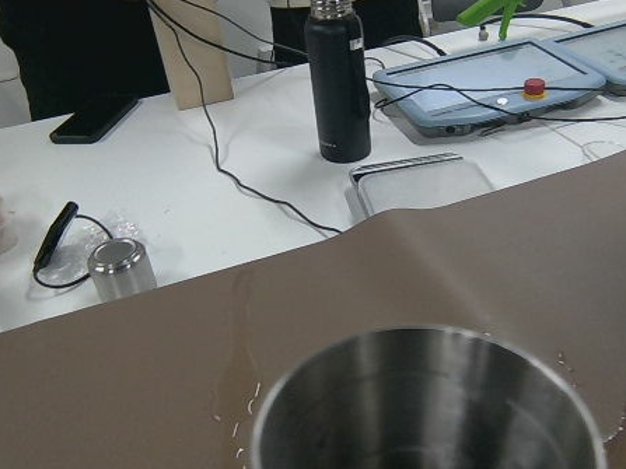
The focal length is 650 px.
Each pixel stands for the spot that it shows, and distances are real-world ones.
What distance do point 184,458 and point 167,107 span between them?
0.80 m

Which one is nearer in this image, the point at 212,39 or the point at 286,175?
the point at 286,175

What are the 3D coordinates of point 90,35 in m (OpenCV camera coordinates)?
(-0.428, -0.384, 1.280)

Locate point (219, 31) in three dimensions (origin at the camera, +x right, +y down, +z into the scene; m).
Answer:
(-0.145, -0.315, 1.017)

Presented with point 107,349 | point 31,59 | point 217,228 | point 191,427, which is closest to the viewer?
point 191,427

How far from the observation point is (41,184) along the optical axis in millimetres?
906

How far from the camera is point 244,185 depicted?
2.767 ft

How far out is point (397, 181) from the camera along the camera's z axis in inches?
29.39

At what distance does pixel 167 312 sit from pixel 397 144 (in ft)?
1.62

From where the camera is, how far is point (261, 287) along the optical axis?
498mm

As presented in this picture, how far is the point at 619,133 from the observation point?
844mm

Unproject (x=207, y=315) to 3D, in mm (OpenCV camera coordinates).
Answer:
(-76, 59, 480)

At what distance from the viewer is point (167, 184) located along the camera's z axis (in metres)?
0.87

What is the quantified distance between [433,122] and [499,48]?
0.920ft

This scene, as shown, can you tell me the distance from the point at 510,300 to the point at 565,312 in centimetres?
3.8

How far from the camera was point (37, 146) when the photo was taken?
1008 millimetres

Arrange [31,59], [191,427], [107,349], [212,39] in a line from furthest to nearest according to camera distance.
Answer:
[31,59] > [212,39] > [107,349] > [191,427]

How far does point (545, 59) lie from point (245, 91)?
0.49 m

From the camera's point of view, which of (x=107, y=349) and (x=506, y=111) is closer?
(x=107, y=349)

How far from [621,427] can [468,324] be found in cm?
11.5

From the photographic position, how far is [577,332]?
420 millimetres

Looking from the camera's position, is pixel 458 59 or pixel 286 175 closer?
pixel 286 175

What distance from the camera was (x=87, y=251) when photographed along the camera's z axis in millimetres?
745
